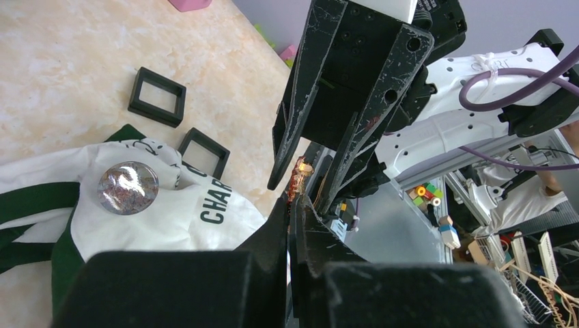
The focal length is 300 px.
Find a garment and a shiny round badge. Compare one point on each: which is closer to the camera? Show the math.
Garment: at (527, 203), depth: about 131.0 cm
Shiny round badge: at (129, 180), depth: about 22.9 cm
Comparison: 22.9 < 131.0
Answer: shiny round badge
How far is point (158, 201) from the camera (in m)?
0.273
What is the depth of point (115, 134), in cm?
34.2
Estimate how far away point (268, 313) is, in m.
0.053
